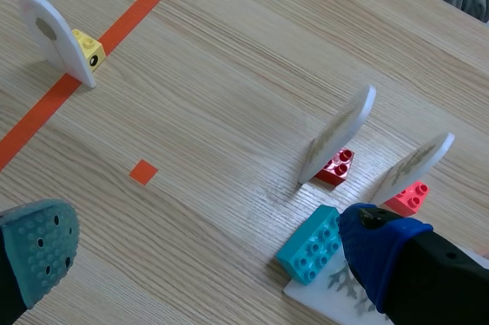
The teal brick seen at column 309, row 249 has a width of 1.4in.
The object referred to as the teal brick seen at column 309, row 249 is roughly 2.6in long.
